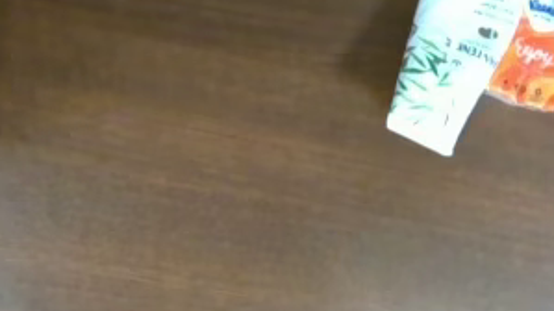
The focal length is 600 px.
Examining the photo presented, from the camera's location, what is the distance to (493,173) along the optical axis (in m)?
0.438

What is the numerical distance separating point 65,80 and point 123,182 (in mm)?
81

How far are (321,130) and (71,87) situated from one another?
0.176m

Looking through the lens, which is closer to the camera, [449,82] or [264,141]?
[449,82]

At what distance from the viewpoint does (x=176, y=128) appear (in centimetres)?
41.7

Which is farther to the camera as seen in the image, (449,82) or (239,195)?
(239,195)

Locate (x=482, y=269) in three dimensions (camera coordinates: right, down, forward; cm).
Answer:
(14.8, 8.2, 44.1)

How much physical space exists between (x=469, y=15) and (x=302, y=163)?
146 millimetres

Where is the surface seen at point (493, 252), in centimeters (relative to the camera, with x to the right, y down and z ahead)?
(15.6, 7.0, 44.1)

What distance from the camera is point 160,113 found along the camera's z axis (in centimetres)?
41.5

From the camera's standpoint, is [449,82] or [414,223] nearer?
[449,82]

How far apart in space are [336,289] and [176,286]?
0.113m

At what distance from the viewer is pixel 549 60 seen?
0.410 meters

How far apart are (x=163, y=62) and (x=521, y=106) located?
25.6 centimetres

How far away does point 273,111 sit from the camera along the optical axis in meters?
0.422

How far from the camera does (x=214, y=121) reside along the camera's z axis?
0.419 m

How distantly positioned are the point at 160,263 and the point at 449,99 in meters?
0.225

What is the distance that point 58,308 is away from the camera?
41.7 centimetres

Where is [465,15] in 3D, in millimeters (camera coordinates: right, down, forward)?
(119, -89, 386)

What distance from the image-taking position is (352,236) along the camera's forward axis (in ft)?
1.417

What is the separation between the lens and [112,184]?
41.5 cm
